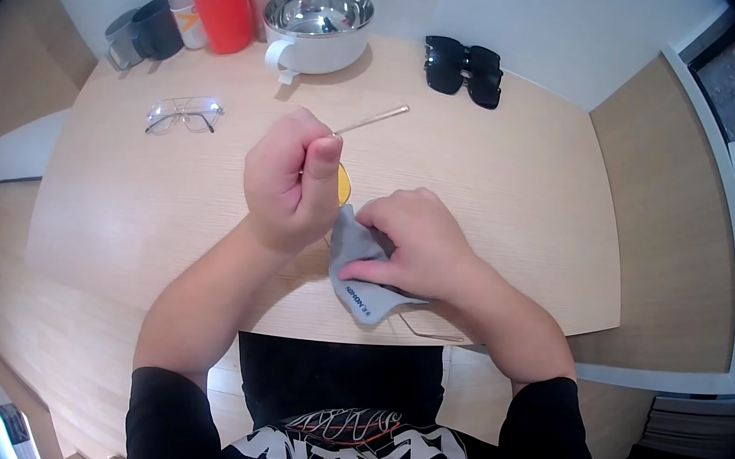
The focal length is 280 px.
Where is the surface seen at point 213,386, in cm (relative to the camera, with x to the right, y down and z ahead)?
(-61.3, 62.0, 87.6)

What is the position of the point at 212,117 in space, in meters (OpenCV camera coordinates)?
(-0.215, -0.160, 0.331)

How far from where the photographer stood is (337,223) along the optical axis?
25.7 cm

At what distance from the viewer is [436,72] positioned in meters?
0.408

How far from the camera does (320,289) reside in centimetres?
31.2

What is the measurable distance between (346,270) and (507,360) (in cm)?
21.1

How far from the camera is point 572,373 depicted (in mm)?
259

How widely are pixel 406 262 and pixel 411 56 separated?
14.84 inches

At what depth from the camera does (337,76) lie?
385mm

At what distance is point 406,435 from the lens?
0.835ft

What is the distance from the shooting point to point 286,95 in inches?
14.33

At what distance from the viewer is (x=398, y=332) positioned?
316 mm

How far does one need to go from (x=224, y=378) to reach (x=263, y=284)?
980mm

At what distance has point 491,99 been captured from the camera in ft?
1.375

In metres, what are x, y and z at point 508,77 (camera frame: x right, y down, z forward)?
(0.265, -0.287, 0.428)
